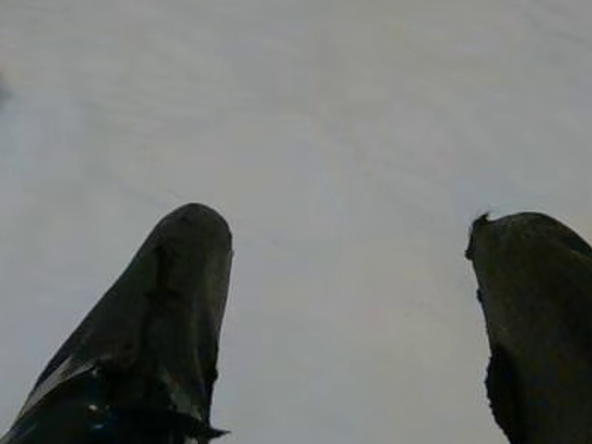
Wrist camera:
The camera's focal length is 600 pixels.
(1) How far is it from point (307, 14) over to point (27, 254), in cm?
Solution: Point (307, 14) and point (27, 254) are 24.6 centimeters apart.
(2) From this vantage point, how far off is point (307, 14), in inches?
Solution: Point (307, 14) lies at roughly 16.2 inches from the camera.
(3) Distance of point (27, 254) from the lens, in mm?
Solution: Measured from the camera, point (27, 254) is 281 millimeters away.
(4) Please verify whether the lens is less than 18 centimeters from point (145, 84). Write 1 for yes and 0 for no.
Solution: 0
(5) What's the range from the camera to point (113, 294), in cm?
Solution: Point (113, 294) lies at roughly 7.6 centimeters from the camera.
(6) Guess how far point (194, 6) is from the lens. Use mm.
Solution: The distance from the camera to point (194, 6) is 422 millimeters.
